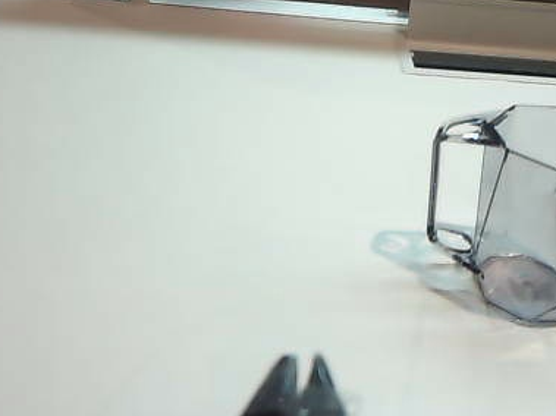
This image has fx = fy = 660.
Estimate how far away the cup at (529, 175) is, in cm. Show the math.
Physical span ≈ 11.5 cm
Edges: (483, 296), (555, 108)
Apparent span = √((555 − 483)² + (296 − 108)²) = 201 px
Depth = focal length × physical span / apparent span = 660 × 11.5 / 201 = 37.8 cm
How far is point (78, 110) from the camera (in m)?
0.540
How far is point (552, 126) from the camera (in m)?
0.382
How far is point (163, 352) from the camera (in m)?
0.326
